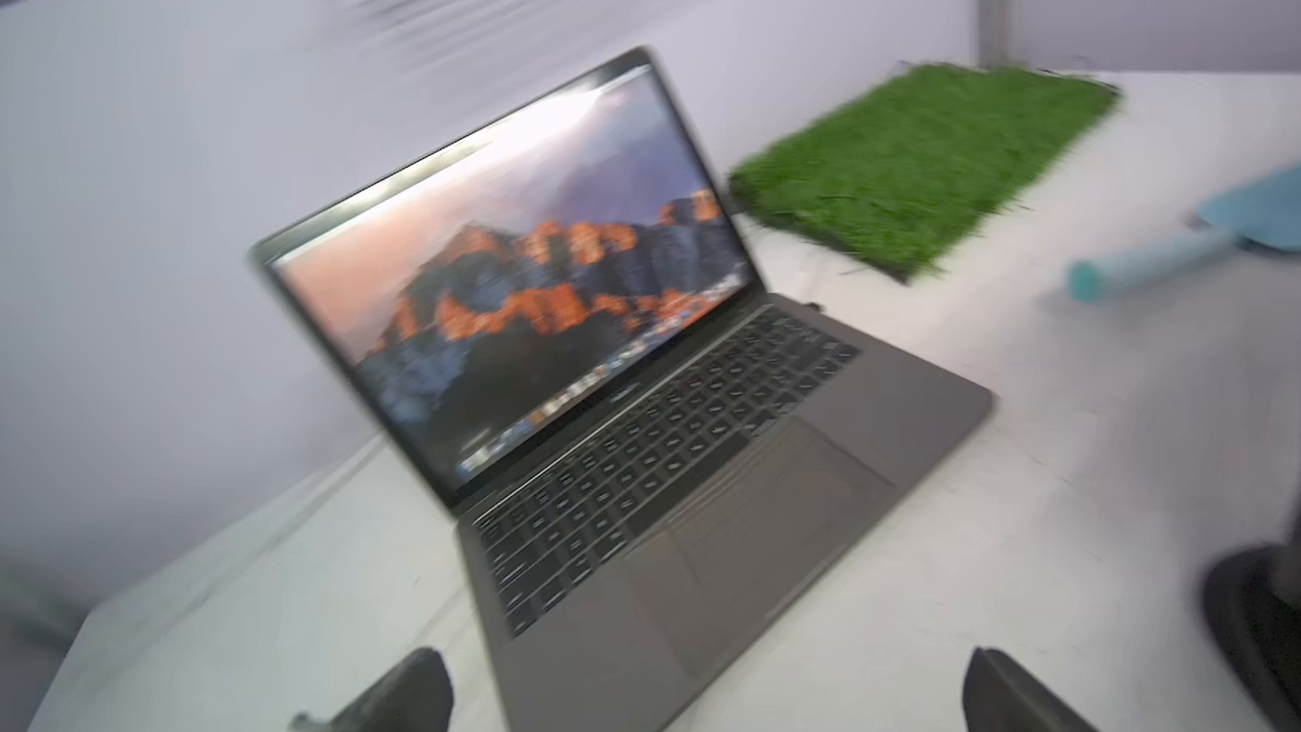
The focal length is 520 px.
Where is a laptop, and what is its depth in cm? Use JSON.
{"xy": [662, 437], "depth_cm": 36.6}
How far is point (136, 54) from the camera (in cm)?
36.9
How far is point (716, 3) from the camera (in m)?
0.540
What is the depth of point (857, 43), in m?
0.635
